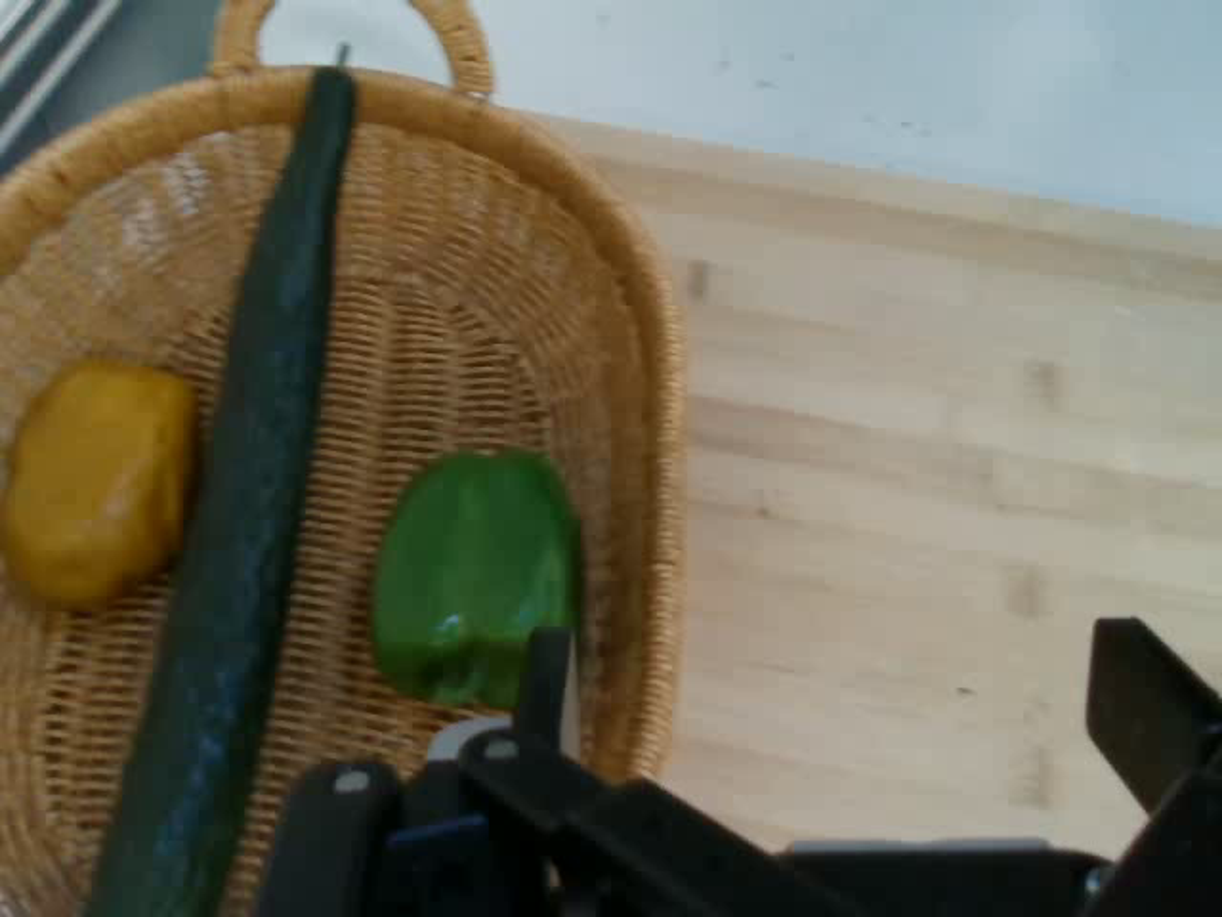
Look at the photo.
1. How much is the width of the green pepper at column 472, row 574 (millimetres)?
67 millimetres wide.
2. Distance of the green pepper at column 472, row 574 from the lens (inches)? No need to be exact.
14 inches.
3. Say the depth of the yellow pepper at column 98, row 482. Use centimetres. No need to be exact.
About 37 centimetres.
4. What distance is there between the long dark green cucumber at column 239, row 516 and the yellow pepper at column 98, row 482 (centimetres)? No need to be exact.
About 5 centimetres.
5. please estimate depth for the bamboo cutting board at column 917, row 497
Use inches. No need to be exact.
That's 19 inches.
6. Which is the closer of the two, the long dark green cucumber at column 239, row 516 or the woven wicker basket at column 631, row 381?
The long dark green cucumber sits closer.
